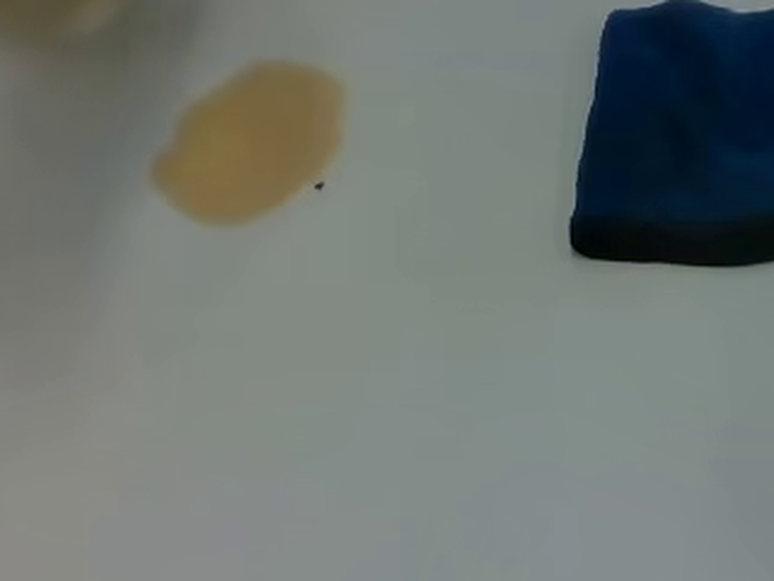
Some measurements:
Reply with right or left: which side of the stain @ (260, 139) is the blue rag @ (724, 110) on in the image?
Right

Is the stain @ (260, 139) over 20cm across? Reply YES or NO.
NO

